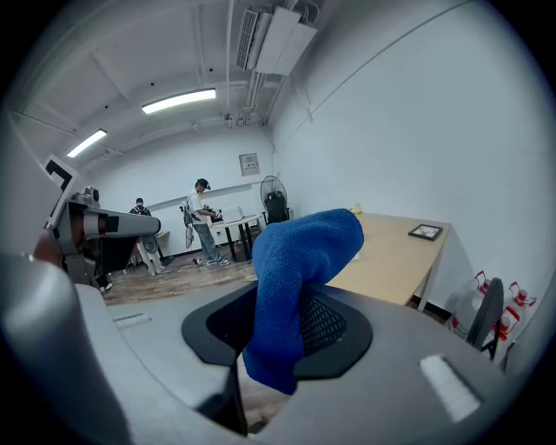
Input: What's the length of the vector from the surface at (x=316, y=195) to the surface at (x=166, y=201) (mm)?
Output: It's about 3535 millimetres.
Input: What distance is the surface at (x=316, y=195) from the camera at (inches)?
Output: 79.9 inches.
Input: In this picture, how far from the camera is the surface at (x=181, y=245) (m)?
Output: Depth: 2.982 metres.
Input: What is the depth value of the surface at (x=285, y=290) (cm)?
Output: It's roughly 8.3 centimetres from the lens.
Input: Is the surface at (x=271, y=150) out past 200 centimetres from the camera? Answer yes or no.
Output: yes
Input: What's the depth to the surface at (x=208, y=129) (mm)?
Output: About 2810 millimetres from the camera.
